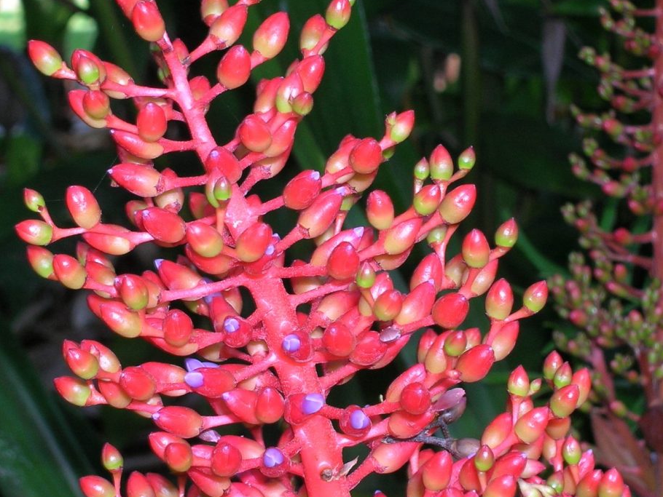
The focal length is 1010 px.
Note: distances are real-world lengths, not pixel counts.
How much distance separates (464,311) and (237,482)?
0.43 feet

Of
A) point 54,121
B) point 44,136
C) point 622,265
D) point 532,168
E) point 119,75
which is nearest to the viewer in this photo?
point 119,75

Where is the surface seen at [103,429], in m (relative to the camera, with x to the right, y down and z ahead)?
(-0.34, 0.27, 1.47)

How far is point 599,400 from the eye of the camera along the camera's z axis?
29.8 inches

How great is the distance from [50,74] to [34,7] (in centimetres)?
156

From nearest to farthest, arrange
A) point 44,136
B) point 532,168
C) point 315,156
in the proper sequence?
point 315,156 < point 532,168 < point 44,136

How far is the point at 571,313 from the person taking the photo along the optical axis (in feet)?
2.54

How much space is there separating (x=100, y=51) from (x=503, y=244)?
1.01 m

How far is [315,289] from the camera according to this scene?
443 mm

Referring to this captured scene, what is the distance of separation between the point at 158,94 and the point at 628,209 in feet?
2.59

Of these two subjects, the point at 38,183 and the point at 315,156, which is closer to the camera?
the point at 315,156

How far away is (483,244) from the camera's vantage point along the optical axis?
0.44 m

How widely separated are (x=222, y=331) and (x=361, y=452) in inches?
17.2

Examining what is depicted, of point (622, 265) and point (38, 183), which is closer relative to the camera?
point (622, 265)

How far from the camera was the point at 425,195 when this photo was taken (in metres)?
0.42

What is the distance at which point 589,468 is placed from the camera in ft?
1.53

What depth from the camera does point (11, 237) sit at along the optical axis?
149 centimetres

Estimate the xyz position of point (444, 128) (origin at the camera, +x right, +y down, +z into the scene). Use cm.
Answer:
(16, -17, 148)

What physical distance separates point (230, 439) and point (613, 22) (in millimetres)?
561

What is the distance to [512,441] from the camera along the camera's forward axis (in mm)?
449

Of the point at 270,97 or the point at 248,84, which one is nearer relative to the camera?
the point at 270,97

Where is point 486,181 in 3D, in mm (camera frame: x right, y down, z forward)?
(203, -88, 1355)

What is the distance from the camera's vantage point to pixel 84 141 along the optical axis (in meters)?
2.01
